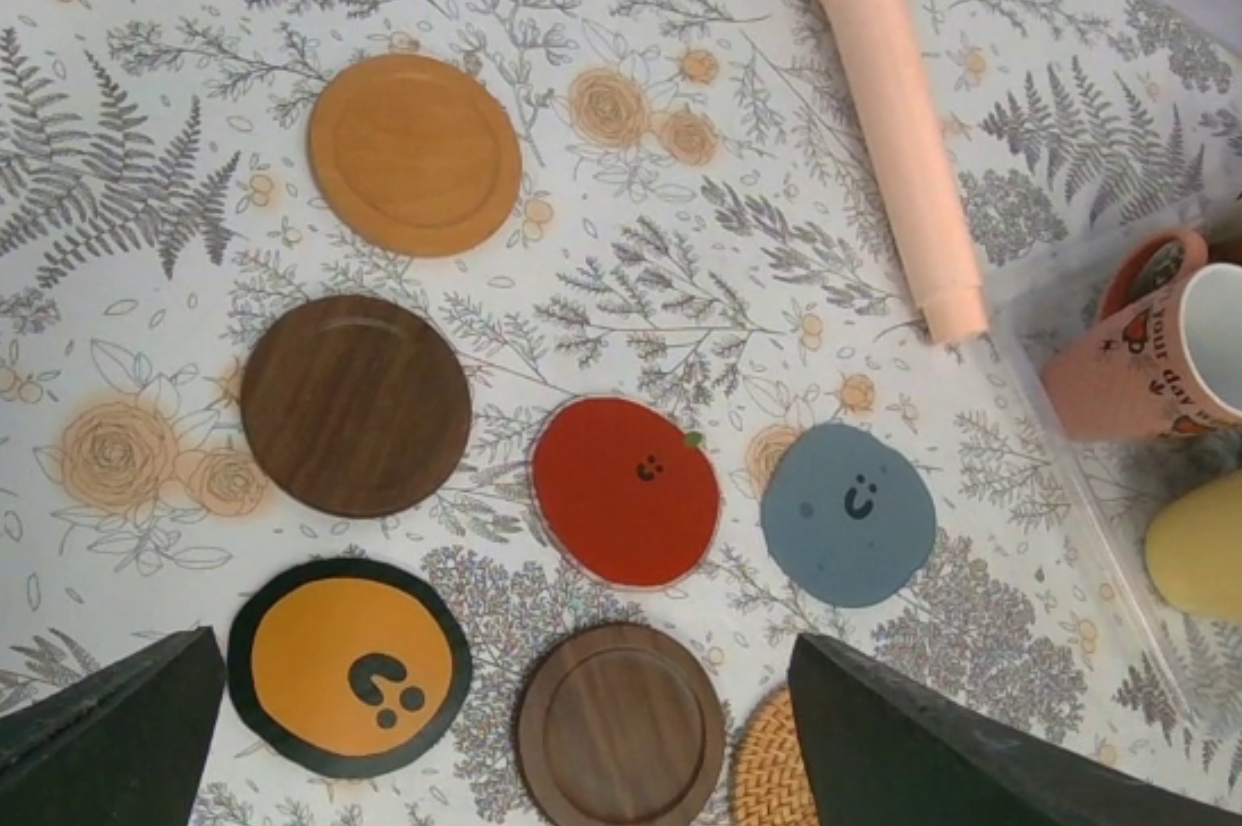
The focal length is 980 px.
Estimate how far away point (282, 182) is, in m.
0.39
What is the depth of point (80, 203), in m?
0.37
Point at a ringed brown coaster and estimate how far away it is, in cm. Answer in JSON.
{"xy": [414, 141], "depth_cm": 41.1}
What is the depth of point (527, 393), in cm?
40.9
